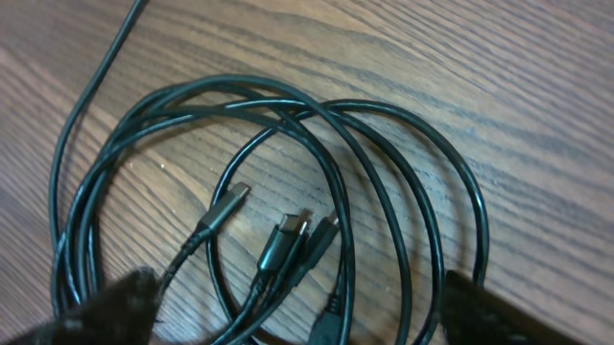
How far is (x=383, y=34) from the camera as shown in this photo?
16.4cm

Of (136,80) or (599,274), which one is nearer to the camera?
(599,274)

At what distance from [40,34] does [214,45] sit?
11.7 cm

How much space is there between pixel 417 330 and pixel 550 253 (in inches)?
2.81

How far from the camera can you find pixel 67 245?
17.2 centimetres

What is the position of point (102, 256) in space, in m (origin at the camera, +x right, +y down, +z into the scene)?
(-0.114, 0.048, 0.175)

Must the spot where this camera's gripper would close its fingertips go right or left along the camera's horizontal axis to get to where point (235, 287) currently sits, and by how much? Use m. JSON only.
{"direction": "left", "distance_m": 0.036}

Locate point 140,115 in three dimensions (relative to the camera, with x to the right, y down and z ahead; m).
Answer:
(-0.093, -0.032, 0.176)

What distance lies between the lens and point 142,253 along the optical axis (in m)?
0.172

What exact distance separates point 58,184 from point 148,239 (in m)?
0.068

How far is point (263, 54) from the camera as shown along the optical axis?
17.3 cm

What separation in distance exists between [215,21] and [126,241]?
0.135 meters

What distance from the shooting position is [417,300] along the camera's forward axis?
15.0cm

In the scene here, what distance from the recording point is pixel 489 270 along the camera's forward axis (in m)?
0.147

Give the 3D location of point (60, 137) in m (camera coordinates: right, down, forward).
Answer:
(-0.144, -0.020, 0.182)

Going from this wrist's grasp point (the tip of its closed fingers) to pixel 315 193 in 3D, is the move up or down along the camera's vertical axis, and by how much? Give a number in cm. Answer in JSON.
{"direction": "up", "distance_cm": 2.3}

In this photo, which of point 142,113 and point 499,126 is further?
point 142,113

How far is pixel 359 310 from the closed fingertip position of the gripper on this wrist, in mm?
73

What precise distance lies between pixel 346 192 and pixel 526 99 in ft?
0.325

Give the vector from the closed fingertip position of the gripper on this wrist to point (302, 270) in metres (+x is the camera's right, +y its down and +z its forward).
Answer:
(-0.001, 0.012, 0.052)

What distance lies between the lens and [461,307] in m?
0.081

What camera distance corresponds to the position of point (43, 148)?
0.612 feet

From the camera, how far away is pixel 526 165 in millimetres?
149

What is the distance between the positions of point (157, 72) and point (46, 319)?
0.510ft
